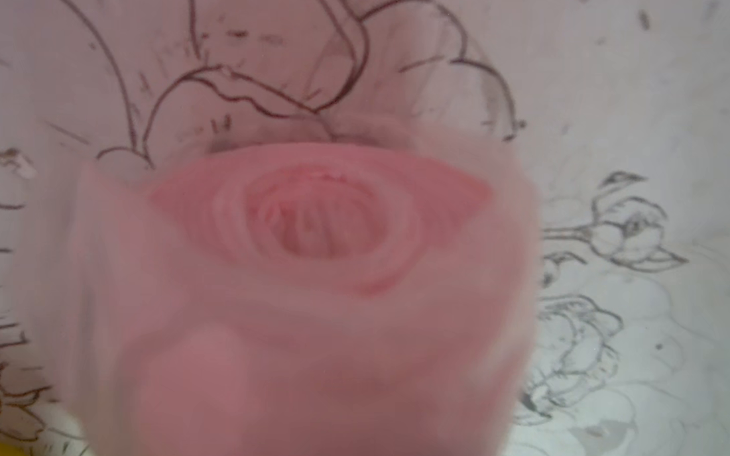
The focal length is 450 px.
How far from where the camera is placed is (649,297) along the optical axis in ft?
0.328

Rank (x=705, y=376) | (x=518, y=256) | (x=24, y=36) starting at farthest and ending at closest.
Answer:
(x=705, y=376), (x=518, y=256), (x=24, y=36)

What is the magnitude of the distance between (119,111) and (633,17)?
0.086 metres

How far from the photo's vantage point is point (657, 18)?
76mm

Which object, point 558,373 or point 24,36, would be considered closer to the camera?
point 24,36

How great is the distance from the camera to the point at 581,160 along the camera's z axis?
85 millimetres

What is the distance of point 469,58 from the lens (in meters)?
0.074

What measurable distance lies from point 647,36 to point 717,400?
81mm

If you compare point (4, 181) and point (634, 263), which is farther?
point (634, 263)

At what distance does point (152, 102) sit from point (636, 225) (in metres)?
0.091

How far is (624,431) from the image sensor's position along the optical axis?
4.55 inches

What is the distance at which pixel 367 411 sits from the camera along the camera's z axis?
69 millimetres

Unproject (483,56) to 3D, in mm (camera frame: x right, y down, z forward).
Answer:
(19, -27, 74)

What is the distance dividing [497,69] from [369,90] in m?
0.022

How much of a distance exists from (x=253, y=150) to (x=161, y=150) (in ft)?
0.053

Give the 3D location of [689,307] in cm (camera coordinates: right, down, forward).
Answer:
(6.5, 1.4, 10.2)

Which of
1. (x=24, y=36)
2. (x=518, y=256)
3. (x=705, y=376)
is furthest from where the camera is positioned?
(x=705, y=376)

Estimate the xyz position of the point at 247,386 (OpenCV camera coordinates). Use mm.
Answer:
(-17, 21, 65)

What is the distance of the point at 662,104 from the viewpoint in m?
0.082

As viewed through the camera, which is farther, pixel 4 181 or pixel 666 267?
pixel 666 267

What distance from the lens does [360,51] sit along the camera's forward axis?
0.232ft

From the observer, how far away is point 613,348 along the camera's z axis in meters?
0.105

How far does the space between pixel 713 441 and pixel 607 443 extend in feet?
0.081
